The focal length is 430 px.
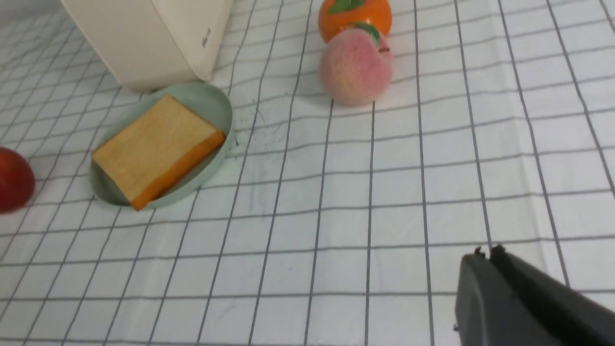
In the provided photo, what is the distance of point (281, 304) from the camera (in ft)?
1.207

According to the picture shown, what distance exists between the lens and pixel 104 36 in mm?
523

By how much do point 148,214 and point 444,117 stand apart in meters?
0.331

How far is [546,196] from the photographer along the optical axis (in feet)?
1.146

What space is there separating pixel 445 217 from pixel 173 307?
0.836 feet

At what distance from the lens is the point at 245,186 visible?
0.462 meters

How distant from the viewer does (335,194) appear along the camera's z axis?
0.416 m

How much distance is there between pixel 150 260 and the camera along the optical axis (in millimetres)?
440

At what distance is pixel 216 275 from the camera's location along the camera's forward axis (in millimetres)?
406

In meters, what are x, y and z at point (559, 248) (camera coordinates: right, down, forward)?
(0.179, 0.050, 0.323)

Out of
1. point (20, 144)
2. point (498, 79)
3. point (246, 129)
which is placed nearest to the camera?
point (498, 79)

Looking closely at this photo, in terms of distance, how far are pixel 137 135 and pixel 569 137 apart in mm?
445

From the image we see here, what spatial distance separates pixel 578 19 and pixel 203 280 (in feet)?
1.488

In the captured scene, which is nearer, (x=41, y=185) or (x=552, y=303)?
(x=552, y=303)

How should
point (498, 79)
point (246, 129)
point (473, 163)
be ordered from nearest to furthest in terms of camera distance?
point (473, 163), point (498, 79), point (246, 129)

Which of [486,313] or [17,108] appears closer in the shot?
[486,313]

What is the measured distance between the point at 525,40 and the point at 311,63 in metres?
0.240

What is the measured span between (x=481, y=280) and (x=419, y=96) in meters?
0.383

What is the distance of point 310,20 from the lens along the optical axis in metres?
0.601

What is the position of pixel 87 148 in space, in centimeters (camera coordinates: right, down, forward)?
(-31.3, -4.5, 59.9)

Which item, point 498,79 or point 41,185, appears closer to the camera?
point 498,79

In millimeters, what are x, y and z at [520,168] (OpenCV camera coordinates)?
(172, -10, 370)

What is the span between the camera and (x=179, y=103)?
0.518 m
